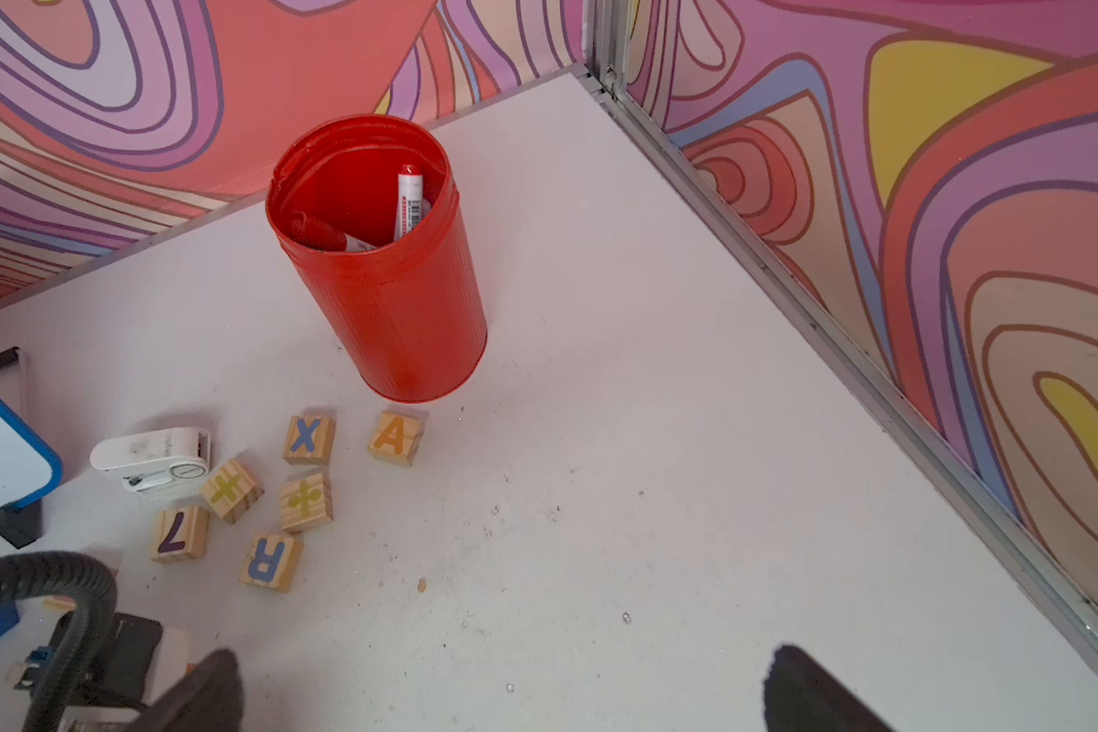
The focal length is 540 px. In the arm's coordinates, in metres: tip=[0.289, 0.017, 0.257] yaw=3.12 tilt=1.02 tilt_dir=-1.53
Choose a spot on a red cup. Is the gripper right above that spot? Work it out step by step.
Red cup: at (381, 265)
Going straight down, the gripper lands at: (551, 712)
Error right in the picture: about -0.081 m
Error up in the picture: about 0.188 m
Picture right, in the arm's axes = (cos(yaw), sin(yaw)) = (cos(3.12), sin(3.12)) = (-1.000, 0.022)
Picture up, in the arm's axes = (-sin(yaw), cos(yaw)) = (-0.022, -1.000)
Move = error right * picture right + error up * picture up = -0.081 * (-1.000, 0.022) + 0.188 * (-0.022, -1.000) = (0.077, -0.190) m
Goal = tip + move = (0.289, 0.017) + (0.077, -0.190) = (0.366, -0.173) m
Length of the move = sqrt(0.077^2 + (-0.190)^2) = 0.205 m
Lined up (within 0.02 m)? 0.205 >= 0.02, so no
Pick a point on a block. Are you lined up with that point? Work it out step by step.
Block: at (398, 436)
Going straight down, the gripper lands at: (551, 712)
Error right in the picture: about -0.103 m
Error up in the picture: about 0.156 m
Picture right, in the arm's axes = (cos(yaw), sin(yaw)) = (cos(3.12), sin(3.12)) = (-1.000, 0.022)
Picture up, in the arm's axes = (-sin(yaw), cos(yaw)) = (-0.022, -1.000)
Move = error right * picture right + error up * picture up = -0.103 * (-1.000, 0.022) + 0.156 * (-0.022, -1.000) = (0.100, -0.158) m
Goal = tip + move = (0.289, 0.017) + (0.100, -0.158) = (0.389, -0.141) m
Length of the move = sqrt(0.100^2 + (-0.158)^2) = 0.187 m
Lined up (within 0.02 m)? 0.187 >= 0.02, so no
